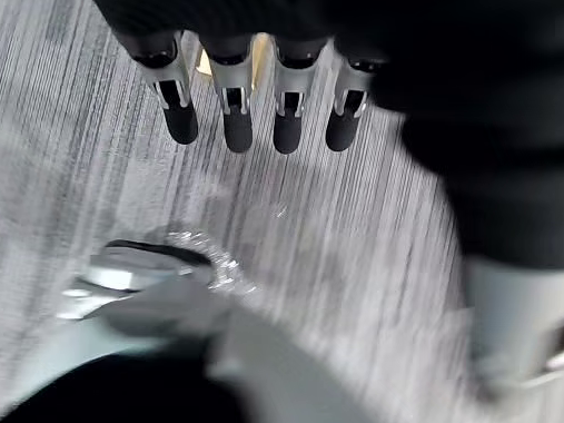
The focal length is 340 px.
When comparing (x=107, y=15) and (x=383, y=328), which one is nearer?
(x=107, y=15)

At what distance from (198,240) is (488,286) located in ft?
1.68

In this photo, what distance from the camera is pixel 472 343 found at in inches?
5.98

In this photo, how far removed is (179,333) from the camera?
174 millimetres

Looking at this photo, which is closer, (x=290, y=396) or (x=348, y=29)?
(x=348, y=29)

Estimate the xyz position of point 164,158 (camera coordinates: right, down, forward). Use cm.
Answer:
(-20.4, -9.0, 58.4)

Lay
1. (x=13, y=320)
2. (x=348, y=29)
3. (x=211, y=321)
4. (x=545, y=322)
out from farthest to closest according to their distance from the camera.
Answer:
(x=13, y=320) > (x=211, y=321) > (x=545, y=322) > (x=348, y=29)

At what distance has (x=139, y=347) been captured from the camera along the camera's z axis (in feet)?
0.53

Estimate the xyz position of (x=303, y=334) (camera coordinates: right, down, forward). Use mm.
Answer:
(39, 226, 604)

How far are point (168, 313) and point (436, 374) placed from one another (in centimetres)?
63.7

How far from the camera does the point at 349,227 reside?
630 millimetres

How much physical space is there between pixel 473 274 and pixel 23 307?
2.131 ft

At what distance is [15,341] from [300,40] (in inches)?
26.59

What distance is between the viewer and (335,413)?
149 millimetres

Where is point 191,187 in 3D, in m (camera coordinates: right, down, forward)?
(-0.158, -0.041, 0.588)

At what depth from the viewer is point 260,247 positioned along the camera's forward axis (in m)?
0.60

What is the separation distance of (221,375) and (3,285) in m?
0.56

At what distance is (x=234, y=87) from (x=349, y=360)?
0.59 meters

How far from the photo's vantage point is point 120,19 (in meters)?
0.07

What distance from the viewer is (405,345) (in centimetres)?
63.3

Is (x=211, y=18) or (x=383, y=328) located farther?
(x=383, y=328)

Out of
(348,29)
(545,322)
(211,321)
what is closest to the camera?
(348,29)

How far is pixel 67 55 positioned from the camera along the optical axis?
1.882 ft
